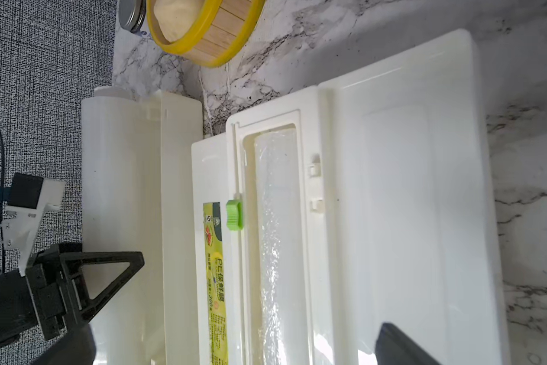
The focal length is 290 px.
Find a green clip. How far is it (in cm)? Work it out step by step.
Position in the image: (234, 216)
Edge pixels: (234, 199), (235, 230)
Size in pixels = √((235 - 234)² + (230 - 199)²) = 31 px
True size ≈ 2.2 cm
Depth = focal length × true size / size in pixels = 290 × 2.2 / 31 = 20.6 cm
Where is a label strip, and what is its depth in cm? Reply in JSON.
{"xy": [216, 298], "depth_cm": 31.5}
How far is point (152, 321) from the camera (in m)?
0.35
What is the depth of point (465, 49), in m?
0.13
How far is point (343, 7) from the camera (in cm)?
25.3
